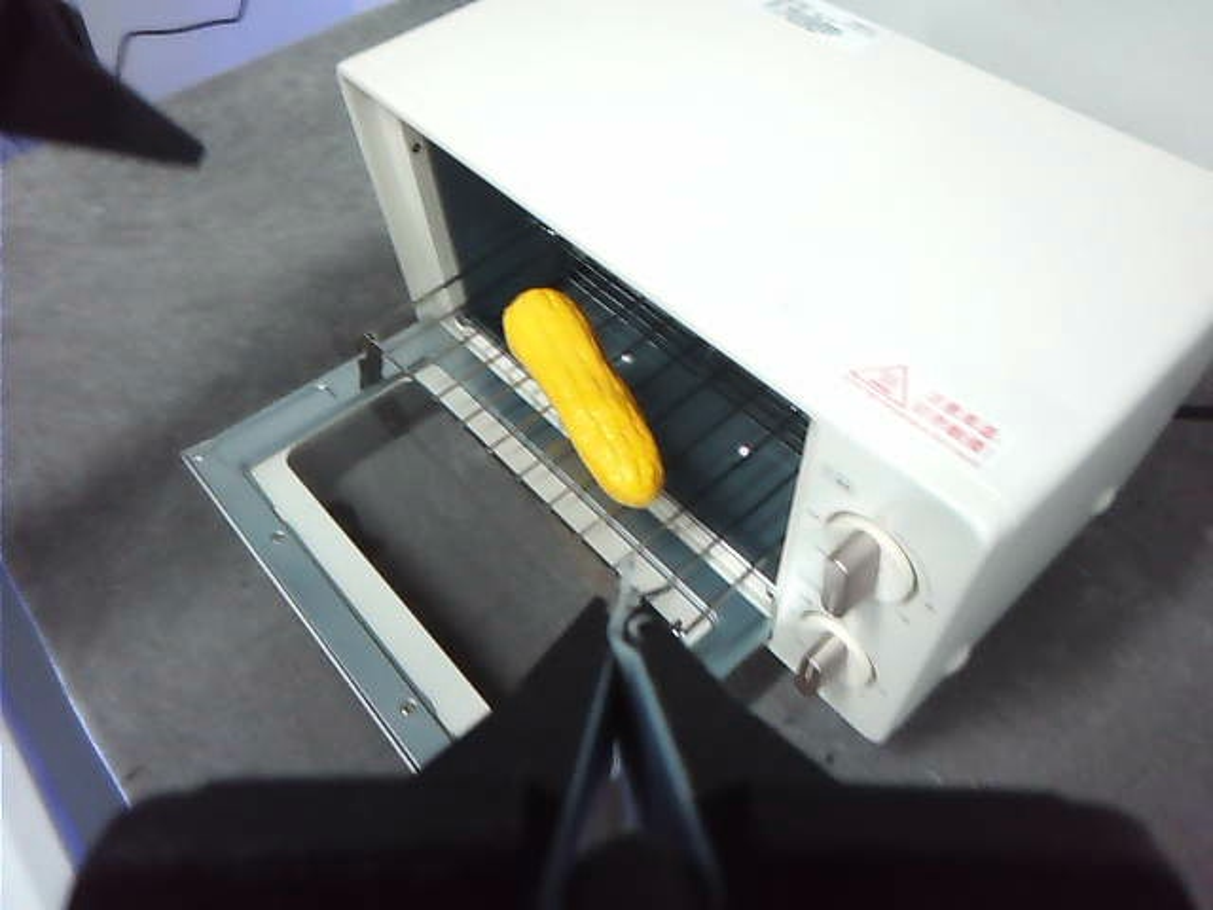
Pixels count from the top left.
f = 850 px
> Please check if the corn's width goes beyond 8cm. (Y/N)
N
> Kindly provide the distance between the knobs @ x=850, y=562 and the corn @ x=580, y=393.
16.3cm
